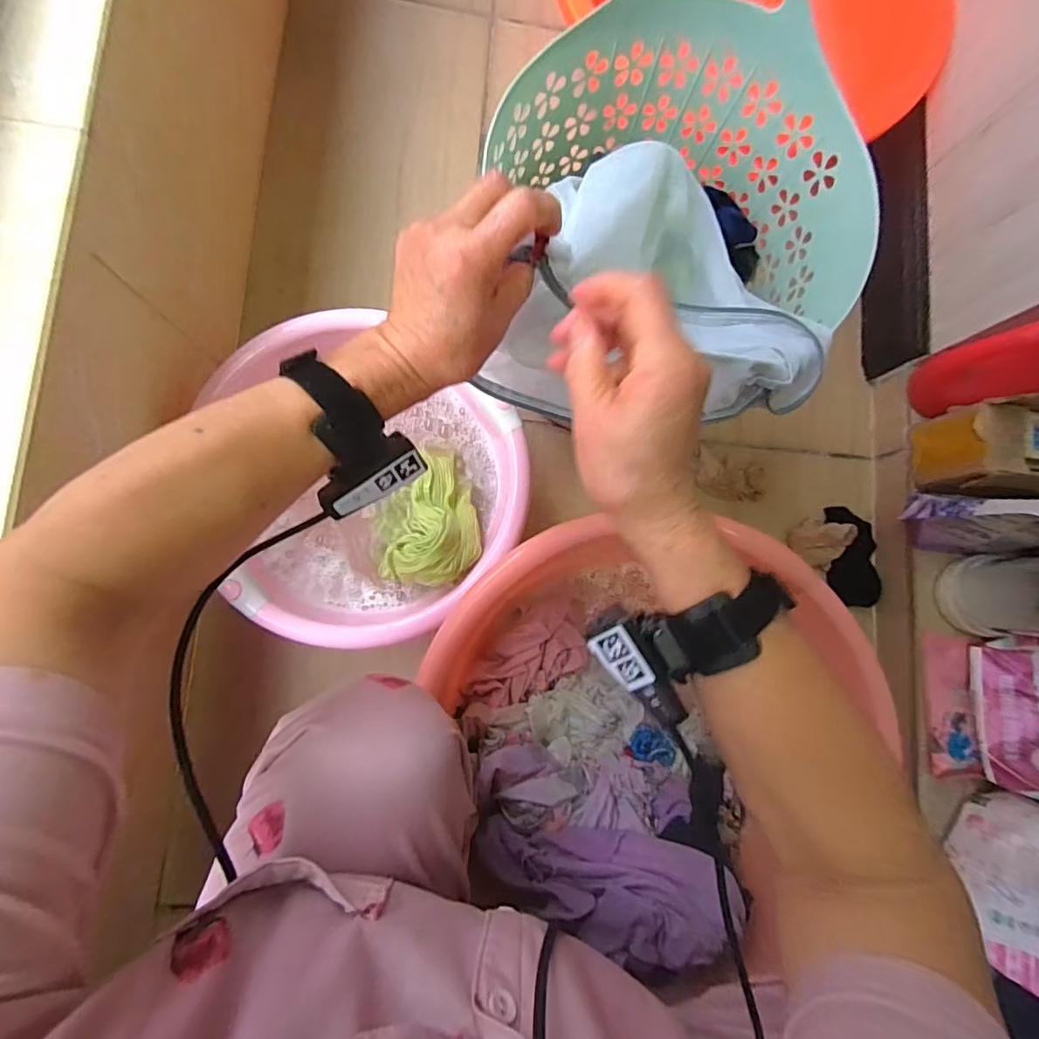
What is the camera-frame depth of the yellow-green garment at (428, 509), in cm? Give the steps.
Edge pixels: (428, 447), (428, 588)
Actual span across the view ≈ 14.8 cm
Span in the image = 588 - 447 = 141 px
Focal length ≈ 530 px
Distance from the camera = focal length · actual span / span in the image = 530 · 14.8 / 141 = 55.6 cm
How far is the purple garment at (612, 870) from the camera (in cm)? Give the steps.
Edge pixels: (477, 786), (726, 949)
Actual span across the view ≈ 29.0 cm
Span in the image = √((726 - 477)² + (949 - 786)²) = 298 px
Distance from the camera = focal length · actual span / span in the image = 530 · 29.0 / 298 = 51.6 cm
